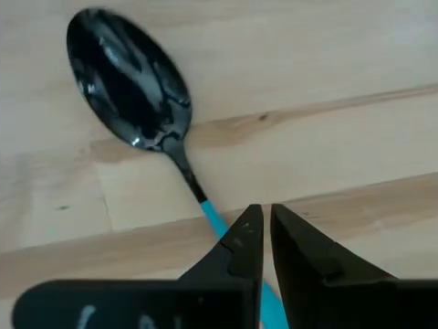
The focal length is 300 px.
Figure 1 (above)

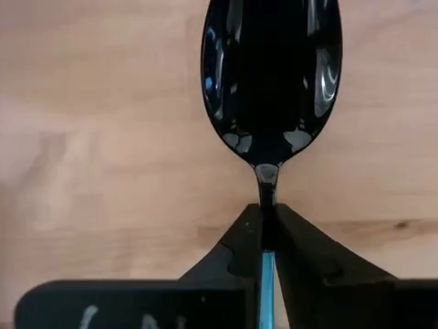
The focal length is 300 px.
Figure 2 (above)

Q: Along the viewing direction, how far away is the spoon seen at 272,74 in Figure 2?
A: About 3.9 inches.
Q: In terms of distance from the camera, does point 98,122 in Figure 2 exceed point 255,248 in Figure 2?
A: Yes.
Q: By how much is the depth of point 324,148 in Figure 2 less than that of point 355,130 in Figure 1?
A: 1.3 inches.
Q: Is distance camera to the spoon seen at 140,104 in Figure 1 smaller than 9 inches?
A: Yes.
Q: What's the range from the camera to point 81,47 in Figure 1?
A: About 5.4 inches.
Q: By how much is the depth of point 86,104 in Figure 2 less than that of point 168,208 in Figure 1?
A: 0.9 inches.
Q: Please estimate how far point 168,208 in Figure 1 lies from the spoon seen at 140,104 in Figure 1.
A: About 2.3 inches.
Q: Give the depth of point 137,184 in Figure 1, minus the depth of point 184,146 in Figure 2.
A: 1.0 inches.
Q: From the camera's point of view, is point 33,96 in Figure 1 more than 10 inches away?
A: No.
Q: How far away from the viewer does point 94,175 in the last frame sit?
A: About 5.8 inches.
